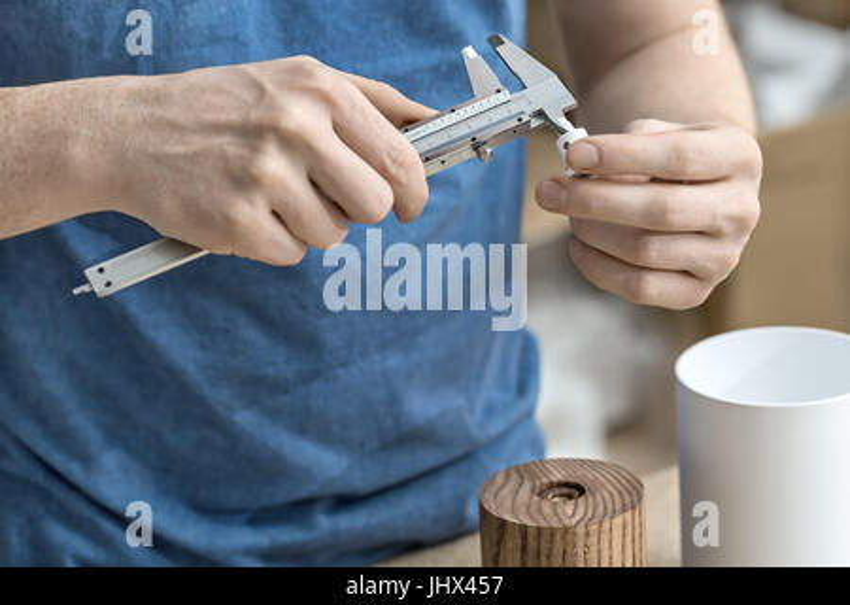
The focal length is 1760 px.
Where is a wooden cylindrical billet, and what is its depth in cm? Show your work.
Pixel: (563, 517)
Opposite edges: (480, 517), (643, 515)
Size in pixels = √((643 − 480)² + (517 − 515)²) = 163 px
Physical size ≈ 6.8 cm
Depth = focal length × physical size / size in pixels = 1760 × 6.8 / 163 = 73.4 cm
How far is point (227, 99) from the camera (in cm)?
69.8
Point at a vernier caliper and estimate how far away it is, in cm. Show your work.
Pixel: (425, 138)
Opposite edges: (74, 293), (561, 86)
Size in pixels = √((561 − 74)² + (293 − 86)²) = 529 px
Physical size ≈ 22.3 cm
Depth = focal length × physical size / size in pixels = 1760 × 22.3 / 529 = 74.2 cm
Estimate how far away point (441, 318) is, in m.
0.864
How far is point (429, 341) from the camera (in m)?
0.861
